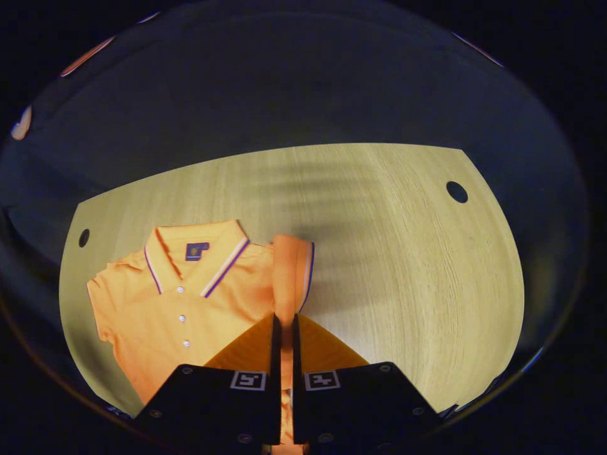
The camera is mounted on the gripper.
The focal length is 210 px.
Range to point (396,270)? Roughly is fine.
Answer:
around 0.24 m
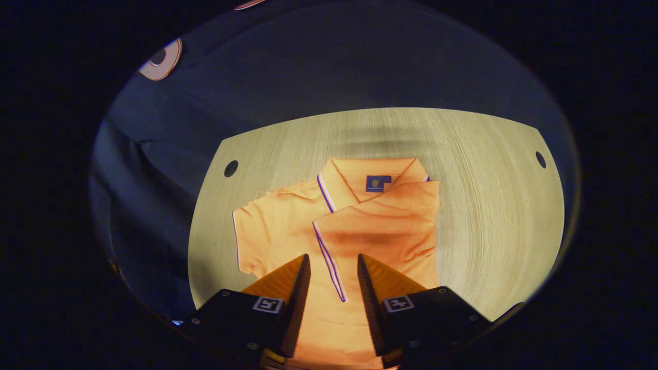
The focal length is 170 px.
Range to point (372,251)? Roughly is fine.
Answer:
around 0.20 m
